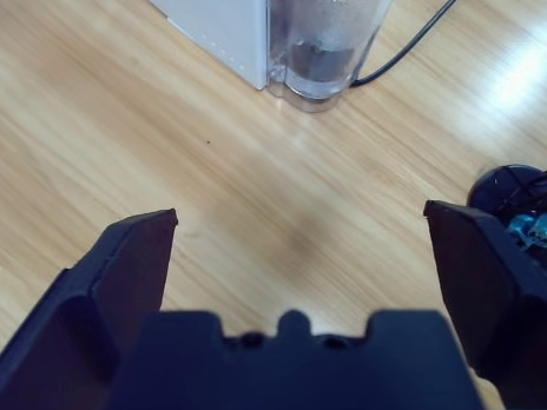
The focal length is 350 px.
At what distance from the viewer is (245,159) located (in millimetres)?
343

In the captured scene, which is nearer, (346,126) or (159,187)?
(159,187)

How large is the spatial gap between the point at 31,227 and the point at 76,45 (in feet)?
0.615

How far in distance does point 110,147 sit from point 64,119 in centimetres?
5.3

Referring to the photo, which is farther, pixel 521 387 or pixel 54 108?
pixel 54 108

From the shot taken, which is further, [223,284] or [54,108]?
[54,108]

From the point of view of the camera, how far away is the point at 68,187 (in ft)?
1.085

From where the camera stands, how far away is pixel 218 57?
363mm

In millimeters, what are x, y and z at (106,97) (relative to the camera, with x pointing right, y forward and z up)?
(-161, 356, 104)

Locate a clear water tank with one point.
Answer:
(324, 18)

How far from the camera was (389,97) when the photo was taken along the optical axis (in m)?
0.366

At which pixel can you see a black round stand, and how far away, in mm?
(525, 206), 305 mm

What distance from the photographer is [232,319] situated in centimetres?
30.3

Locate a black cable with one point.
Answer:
(436, 18)

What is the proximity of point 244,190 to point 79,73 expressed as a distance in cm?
20.0

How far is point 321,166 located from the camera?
343mm

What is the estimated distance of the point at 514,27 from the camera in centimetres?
39.3

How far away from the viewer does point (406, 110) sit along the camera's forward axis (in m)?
0.362

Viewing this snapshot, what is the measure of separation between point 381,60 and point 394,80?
0.086 feet

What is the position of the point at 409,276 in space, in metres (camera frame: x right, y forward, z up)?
(0.127, 0.316, -0.066)
